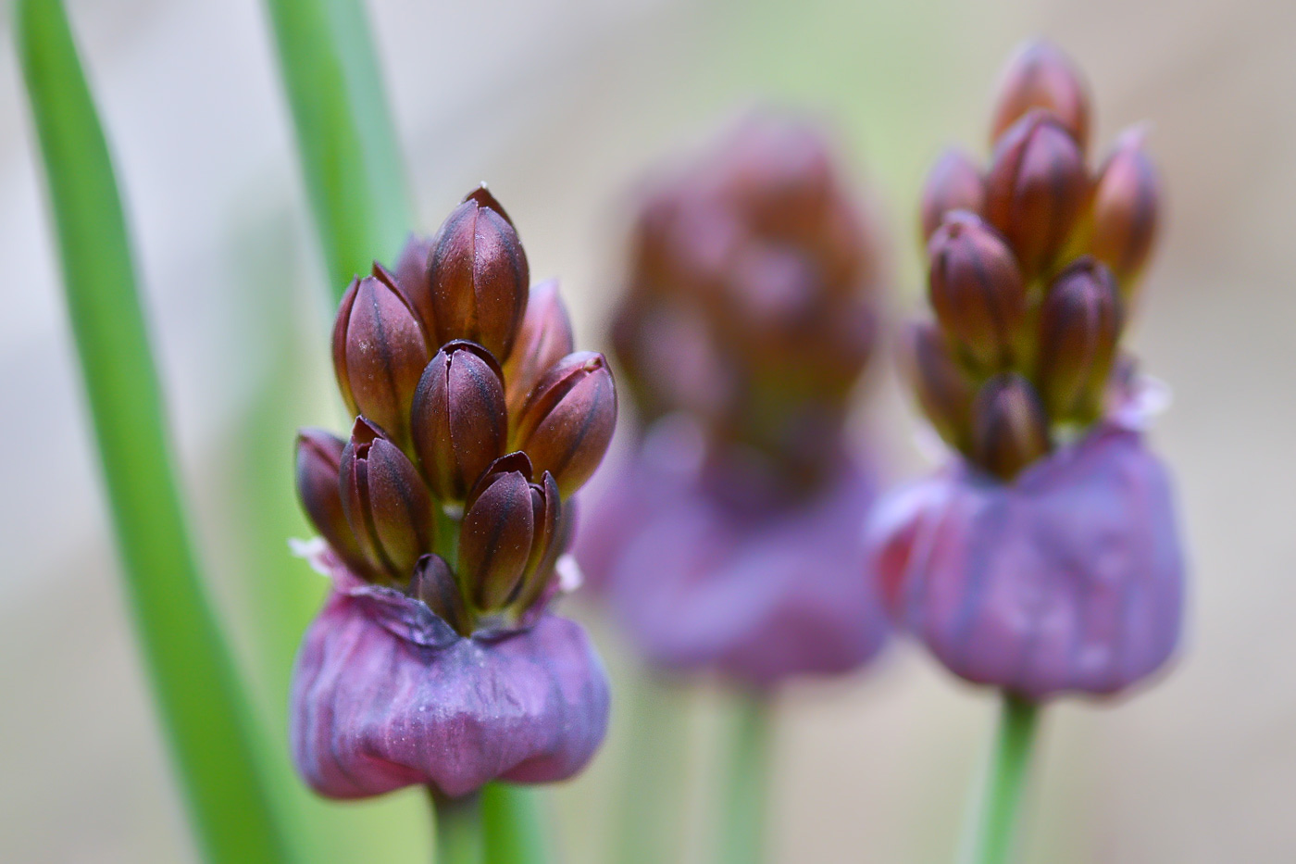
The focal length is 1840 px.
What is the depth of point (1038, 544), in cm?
11.6
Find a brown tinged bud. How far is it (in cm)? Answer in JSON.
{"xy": [479, 275], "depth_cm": 9.4}
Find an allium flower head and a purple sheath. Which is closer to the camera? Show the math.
Allium flower head: at (1034, 410), depth ≈ 11.7 cm
Purple sheath: at (438, 698), depth ≈ 9.4 cm
Depths: 9.4 < 11.7
Closer: purple sheath
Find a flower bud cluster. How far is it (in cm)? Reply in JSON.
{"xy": [456, 424], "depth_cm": 9.4}
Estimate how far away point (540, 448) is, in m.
0.097
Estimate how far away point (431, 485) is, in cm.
9.7
